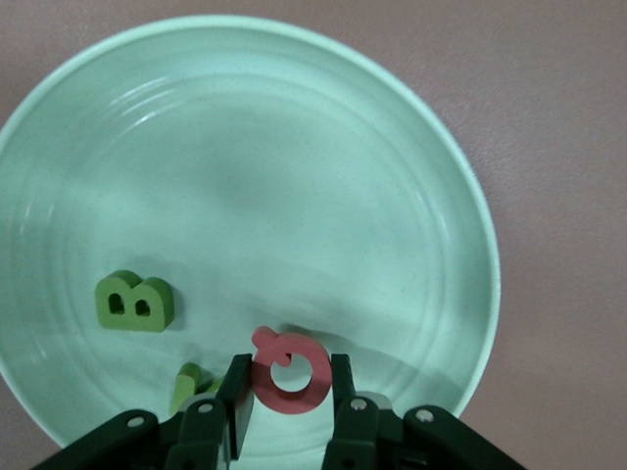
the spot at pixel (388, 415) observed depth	4.7 inches.
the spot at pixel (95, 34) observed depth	5.7 inches.
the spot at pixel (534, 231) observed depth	6.0 inches.
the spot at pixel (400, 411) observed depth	6.2 inches.
